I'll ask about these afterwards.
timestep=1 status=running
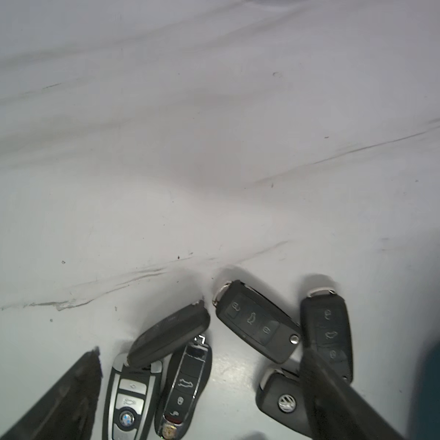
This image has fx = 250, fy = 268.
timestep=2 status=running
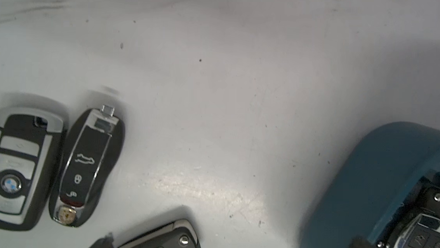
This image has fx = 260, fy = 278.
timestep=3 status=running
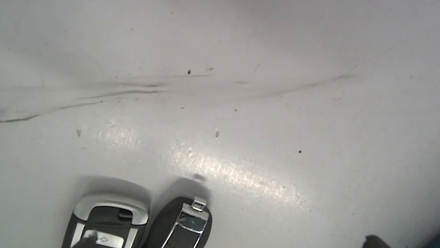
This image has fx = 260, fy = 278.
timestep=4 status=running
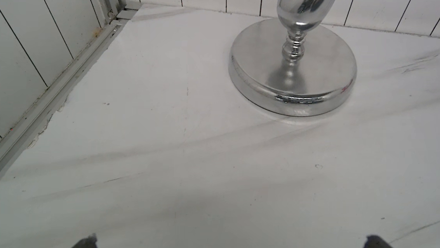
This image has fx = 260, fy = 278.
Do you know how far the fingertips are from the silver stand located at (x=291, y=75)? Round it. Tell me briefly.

Around 8 inches to the silver stand located at (x=291, y=75).

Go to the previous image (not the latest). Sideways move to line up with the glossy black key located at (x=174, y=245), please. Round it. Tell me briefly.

Maybe 1 inch to the left.

